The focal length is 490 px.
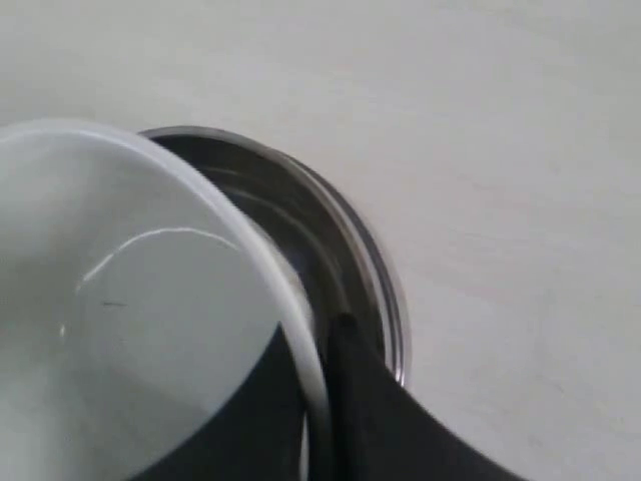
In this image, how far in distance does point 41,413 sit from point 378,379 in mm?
106

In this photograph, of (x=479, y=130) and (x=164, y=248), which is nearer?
(x=164, y=248)

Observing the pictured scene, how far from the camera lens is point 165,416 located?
141 mm

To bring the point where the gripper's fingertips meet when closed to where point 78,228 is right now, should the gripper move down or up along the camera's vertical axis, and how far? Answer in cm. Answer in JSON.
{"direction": "up", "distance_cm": 2.9}

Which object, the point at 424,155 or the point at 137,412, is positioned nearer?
the point at 137,412

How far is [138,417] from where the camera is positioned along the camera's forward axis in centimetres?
14.2

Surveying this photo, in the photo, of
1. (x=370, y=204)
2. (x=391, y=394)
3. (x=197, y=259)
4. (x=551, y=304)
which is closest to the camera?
(x=391, y=394)

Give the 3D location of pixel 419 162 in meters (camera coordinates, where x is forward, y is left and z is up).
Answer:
(0.206, -0.042, 0.024)

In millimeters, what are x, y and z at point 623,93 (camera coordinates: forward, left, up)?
(183, -112, 46)

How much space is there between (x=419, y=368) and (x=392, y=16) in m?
0.15

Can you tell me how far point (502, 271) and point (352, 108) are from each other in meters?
0.09

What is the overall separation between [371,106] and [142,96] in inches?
4.99

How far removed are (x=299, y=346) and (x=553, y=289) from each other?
0.12m

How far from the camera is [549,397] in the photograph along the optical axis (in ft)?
0.58

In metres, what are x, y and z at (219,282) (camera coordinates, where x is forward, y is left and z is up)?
(0.138, 0.028, -0.017)

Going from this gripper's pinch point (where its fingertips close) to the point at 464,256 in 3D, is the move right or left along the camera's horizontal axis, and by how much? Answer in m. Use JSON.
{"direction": "right", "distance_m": 0.058}

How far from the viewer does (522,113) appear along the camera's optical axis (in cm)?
19.4

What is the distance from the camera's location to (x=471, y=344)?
0.19 metres

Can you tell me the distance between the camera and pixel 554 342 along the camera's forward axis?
0.589 ft

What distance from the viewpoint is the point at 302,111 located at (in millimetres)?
229

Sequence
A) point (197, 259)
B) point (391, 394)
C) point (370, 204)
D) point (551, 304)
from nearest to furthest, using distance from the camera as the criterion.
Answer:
point (391, 394) → point (197, 259) → point (551, 304) → point (370, 204)

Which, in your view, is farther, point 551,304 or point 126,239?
point 551,304

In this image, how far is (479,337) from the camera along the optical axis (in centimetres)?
18.8

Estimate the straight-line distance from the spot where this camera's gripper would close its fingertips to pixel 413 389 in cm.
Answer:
9.0

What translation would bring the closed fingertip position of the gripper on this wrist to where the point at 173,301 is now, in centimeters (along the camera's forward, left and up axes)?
(2.1, 4.1, 0.9)

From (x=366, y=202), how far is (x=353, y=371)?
0.13 m

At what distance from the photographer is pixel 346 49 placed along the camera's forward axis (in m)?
0.23
